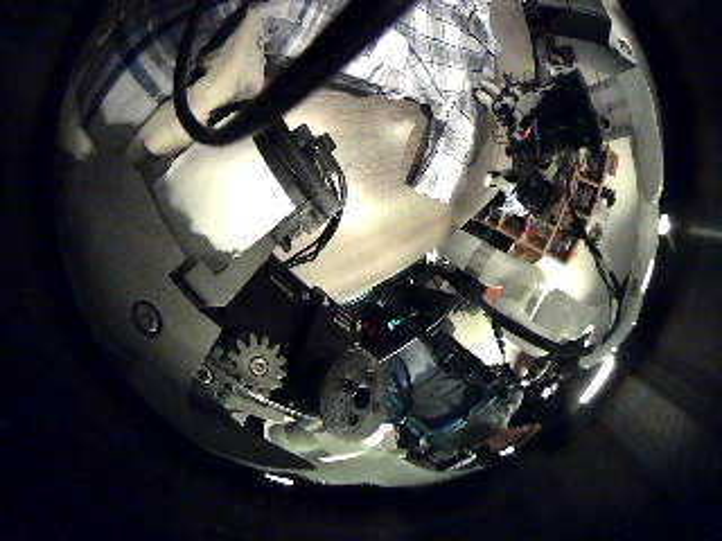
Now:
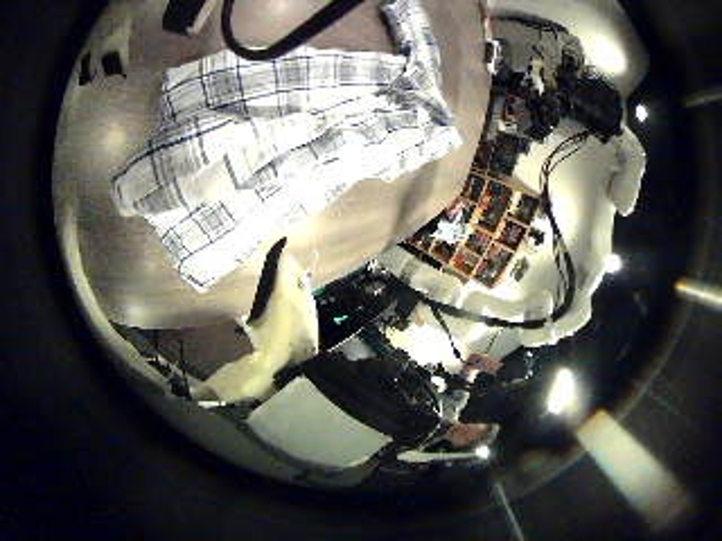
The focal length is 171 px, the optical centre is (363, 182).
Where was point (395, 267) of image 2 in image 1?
[460, 256]
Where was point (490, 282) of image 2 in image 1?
[564, 257]
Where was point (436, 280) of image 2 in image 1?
[513, 271]
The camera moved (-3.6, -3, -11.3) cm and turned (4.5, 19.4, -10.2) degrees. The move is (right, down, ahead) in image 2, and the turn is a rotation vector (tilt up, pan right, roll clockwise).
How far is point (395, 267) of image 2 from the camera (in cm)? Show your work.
In image 1: (460, 256)
Lens distortion: too large to triangulate
Estimated depth ≈ 53.5 cm
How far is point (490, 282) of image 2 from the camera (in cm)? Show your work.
In image 1: (564, 257)
Lens distortion: too large to triangulate
Estimated depth ≈ 193.7 cm
